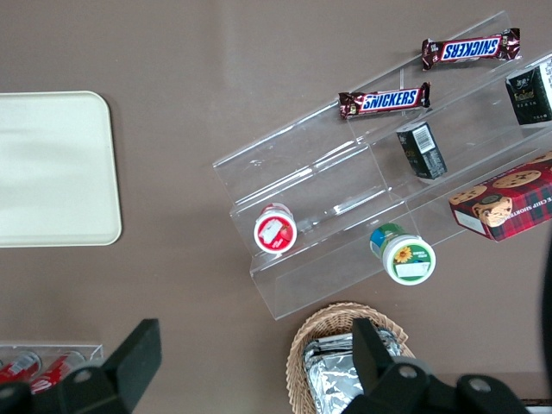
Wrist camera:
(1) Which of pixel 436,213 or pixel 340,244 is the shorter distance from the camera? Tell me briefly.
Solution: Pixel 436,213, I think.
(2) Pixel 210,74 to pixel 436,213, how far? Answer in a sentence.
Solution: I get 40.1 cm.
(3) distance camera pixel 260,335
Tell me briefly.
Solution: Looks like 62.6 cm.
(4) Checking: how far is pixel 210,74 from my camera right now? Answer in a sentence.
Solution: The depth is 54.5 cm.
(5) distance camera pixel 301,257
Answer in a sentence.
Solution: The depth is 59.2 cm.
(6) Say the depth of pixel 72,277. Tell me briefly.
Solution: Close to 61.0 cm.
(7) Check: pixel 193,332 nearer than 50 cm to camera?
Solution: No
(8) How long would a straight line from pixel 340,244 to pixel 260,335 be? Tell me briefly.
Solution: Approximately 22.4 cm.
